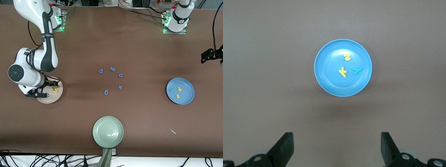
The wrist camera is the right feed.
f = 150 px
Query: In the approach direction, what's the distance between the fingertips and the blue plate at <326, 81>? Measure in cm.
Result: 36.4
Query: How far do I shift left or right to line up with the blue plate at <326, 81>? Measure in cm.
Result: left: 6.1
